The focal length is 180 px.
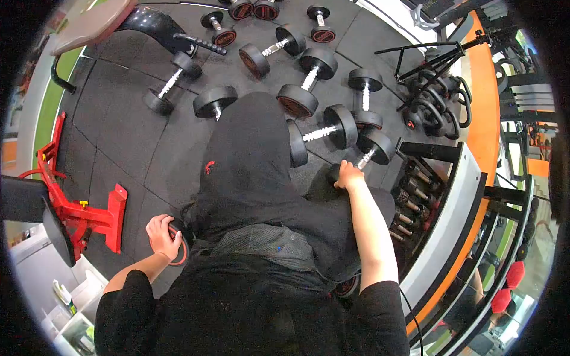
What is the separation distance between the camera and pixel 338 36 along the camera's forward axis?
0.705 meters

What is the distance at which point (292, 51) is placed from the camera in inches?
25.64

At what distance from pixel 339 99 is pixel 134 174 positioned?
1.054 metres

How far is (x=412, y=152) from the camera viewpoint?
2.516 ft

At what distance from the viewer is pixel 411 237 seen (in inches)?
31.95

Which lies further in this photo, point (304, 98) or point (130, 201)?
point (130, 201)

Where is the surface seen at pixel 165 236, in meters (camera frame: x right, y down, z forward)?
(-0.367, 0.180, 0.457)

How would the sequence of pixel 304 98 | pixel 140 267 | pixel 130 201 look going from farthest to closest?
pixel 130 201
pixel 304 98
pixel 140 267

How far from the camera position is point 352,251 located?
45.1cm

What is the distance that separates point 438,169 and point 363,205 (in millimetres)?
708

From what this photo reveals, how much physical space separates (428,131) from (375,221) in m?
0.741

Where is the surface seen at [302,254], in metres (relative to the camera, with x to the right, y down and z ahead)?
(0.036, 0.153, 0.348)

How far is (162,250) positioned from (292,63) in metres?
0.923

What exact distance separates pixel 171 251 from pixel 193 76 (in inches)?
28.09

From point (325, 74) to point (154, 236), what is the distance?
34.18 inches

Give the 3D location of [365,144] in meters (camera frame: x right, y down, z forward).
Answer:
(0.347, -0.145, 0.736)

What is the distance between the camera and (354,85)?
2.303ft

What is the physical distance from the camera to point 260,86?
721mm

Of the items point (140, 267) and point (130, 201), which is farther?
point (130, 201)

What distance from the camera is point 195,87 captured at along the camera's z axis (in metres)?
0.664

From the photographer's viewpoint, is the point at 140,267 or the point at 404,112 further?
the point at 404,112

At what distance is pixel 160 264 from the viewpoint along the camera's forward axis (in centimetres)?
40.2

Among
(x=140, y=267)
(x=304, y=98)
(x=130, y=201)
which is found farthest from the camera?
(x=130, y=201)
